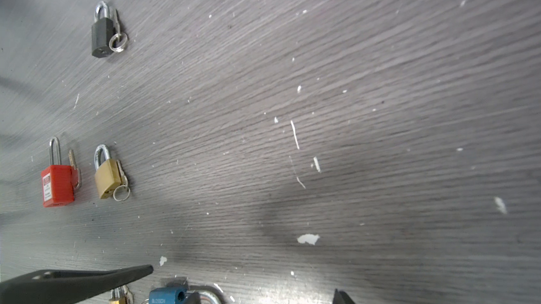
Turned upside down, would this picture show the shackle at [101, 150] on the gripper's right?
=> yes
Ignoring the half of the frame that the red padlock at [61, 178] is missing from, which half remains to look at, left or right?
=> left
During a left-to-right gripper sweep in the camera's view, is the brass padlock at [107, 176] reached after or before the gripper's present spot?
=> before
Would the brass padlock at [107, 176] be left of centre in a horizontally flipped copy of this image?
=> no
